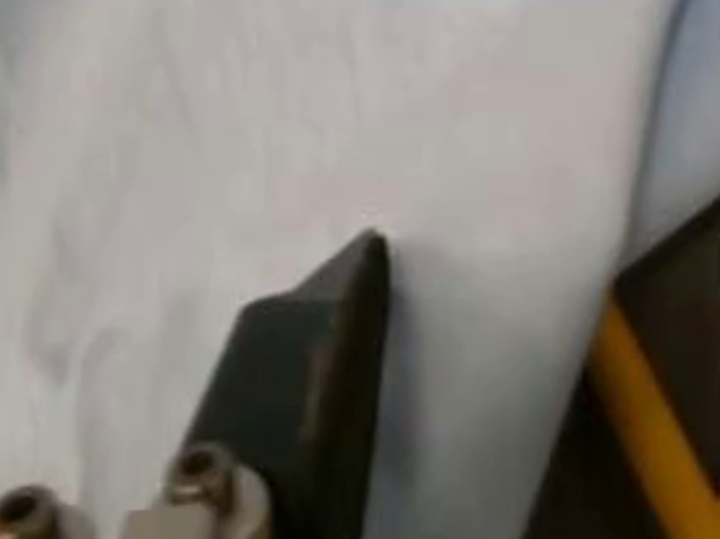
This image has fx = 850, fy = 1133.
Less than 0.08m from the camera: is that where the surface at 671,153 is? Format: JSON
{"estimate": false}
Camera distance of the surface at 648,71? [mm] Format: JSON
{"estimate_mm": 144}
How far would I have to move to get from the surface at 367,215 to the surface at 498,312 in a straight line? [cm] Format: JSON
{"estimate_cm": 2.8}
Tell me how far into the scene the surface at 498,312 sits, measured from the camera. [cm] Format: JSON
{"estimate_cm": 14.4}
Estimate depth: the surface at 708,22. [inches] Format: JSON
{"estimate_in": 5.9}
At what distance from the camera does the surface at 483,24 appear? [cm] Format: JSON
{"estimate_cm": 15.4}
